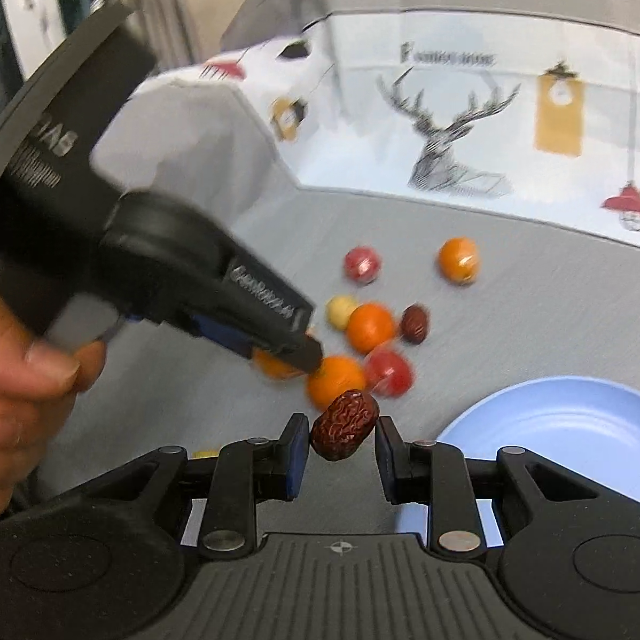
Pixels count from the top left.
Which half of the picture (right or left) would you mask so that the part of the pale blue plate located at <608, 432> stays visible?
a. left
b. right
a.
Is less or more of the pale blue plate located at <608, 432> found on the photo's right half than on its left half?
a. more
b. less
a.
